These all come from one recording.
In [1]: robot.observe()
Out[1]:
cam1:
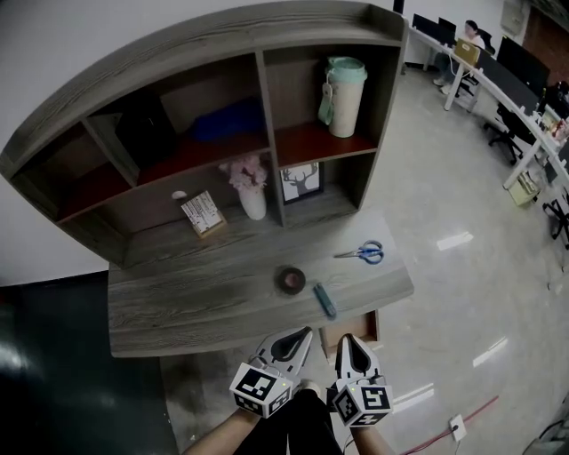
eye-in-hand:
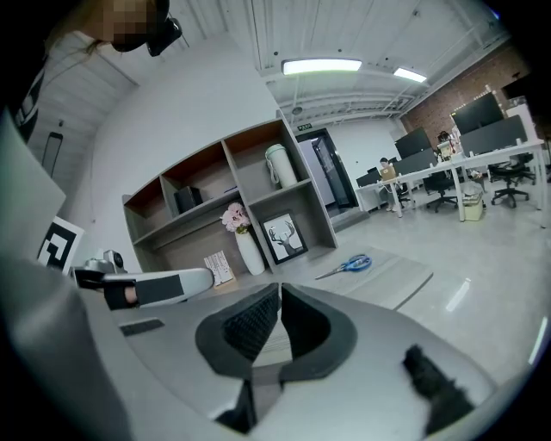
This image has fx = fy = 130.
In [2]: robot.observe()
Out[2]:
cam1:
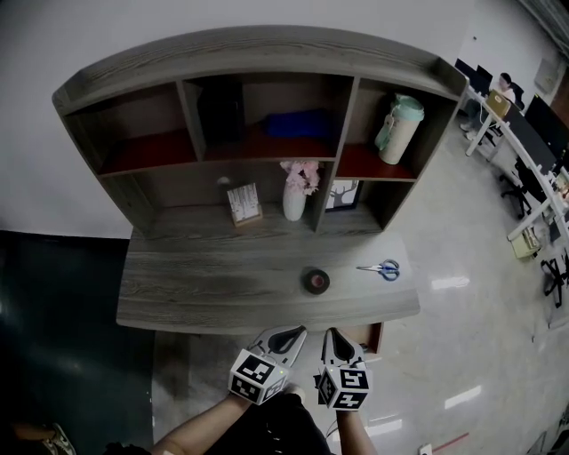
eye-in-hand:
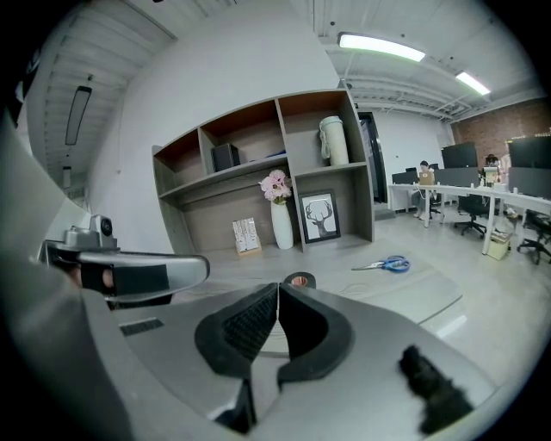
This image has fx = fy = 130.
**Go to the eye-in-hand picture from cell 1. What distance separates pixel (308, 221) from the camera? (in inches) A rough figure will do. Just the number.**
23

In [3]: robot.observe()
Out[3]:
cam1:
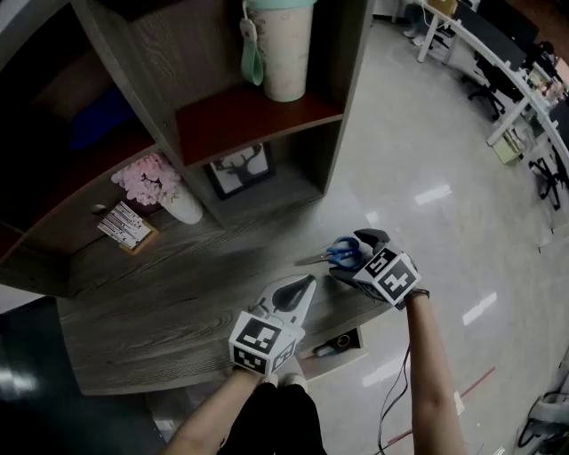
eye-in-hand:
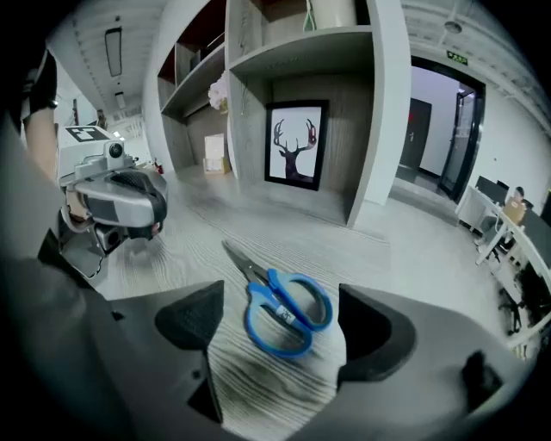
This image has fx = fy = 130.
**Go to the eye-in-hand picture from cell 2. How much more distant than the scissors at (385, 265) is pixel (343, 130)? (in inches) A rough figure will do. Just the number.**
5

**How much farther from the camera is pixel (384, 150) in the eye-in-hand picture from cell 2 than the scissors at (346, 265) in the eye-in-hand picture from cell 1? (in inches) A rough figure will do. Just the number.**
84

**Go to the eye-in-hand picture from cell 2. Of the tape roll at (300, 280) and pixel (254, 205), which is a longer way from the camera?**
pixel (254, 205)

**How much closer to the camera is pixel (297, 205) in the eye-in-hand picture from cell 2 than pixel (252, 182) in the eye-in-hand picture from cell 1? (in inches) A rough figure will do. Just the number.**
6

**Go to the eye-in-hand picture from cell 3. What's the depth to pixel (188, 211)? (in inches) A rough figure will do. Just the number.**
9

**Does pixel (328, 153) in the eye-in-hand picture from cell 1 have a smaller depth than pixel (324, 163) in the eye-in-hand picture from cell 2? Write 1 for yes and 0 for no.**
0

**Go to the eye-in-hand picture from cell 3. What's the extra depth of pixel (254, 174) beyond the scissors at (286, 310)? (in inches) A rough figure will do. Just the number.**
9

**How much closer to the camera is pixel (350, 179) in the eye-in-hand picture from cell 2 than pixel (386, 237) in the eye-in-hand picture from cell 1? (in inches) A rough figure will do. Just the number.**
44

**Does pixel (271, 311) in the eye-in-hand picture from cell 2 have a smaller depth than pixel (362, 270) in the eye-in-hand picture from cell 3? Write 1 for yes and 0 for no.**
1

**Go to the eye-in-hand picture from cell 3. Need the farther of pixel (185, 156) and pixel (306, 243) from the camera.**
pixel (185, 156)

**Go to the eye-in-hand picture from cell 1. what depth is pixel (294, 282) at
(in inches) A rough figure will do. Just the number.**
14

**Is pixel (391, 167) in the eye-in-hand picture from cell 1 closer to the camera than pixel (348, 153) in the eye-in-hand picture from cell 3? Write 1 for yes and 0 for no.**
0

